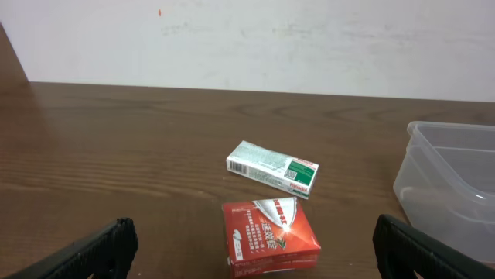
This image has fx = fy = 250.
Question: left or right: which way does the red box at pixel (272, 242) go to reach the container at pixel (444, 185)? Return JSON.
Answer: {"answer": "right"}

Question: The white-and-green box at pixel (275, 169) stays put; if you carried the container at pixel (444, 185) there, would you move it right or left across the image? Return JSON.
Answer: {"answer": "left"}

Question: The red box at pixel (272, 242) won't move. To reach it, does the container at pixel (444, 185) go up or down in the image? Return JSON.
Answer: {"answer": "down"}

